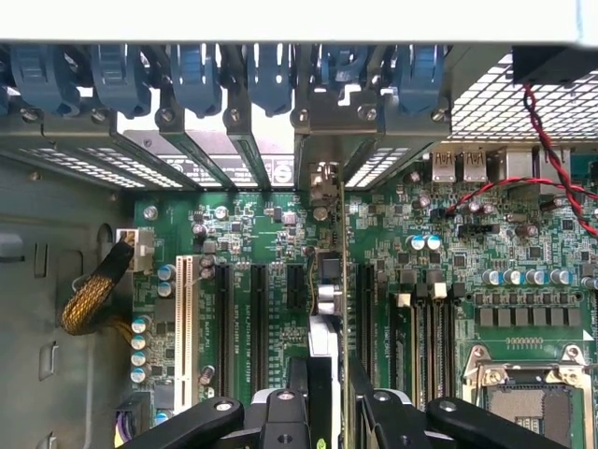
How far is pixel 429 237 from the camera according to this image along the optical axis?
21.4 centimetres

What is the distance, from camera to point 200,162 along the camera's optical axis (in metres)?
0.150

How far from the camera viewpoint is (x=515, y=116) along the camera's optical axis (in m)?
0.154

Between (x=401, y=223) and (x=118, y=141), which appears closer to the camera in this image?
(x=118, y=141)

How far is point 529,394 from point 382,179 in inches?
6.11

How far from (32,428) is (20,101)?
12.5cm

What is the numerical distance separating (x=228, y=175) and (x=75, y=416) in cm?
13.6

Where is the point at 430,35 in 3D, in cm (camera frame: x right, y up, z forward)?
(2.5, 3.7, 7.0)

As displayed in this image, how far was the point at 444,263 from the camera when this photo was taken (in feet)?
0.716

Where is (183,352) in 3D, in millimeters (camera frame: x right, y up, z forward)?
(-63, -68, 203)

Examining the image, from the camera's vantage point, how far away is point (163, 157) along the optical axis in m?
0.144

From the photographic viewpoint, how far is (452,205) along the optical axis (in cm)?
21.8

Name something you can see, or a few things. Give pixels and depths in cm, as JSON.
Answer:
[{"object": "gpu", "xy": [342, 309], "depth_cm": 15.3}]

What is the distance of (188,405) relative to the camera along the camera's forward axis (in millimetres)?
200

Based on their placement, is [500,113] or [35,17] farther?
[500,113]

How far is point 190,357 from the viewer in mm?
203

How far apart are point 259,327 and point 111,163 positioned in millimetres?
120

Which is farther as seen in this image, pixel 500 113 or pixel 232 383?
pixel 232 383
